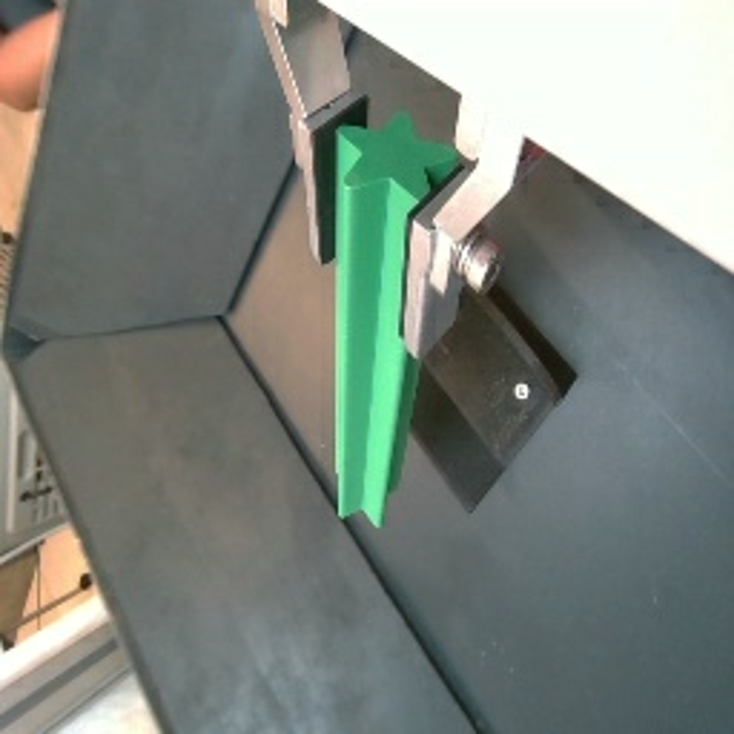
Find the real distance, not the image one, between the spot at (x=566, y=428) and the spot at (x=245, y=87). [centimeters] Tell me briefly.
Close to 35.0 cm.
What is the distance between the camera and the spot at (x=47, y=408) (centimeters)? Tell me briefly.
Somewhere near 47.5 cm.
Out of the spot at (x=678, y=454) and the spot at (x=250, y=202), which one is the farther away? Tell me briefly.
It would be the spot at (x=250, y=202).
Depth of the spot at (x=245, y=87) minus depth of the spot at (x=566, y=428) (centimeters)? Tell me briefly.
Estimated 6.9 cm.
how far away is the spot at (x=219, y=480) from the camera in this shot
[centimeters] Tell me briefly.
Approximately 45.2 cm.
